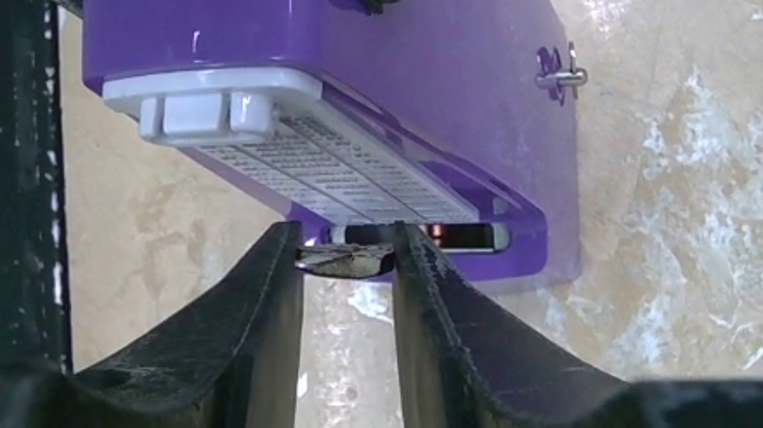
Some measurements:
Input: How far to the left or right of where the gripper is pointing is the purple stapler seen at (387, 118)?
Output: Right 0.8 cm.
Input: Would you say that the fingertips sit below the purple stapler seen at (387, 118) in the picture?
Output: Yes.
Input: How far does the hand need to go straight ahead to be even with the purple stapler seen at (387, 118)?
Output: 0.7 cm.
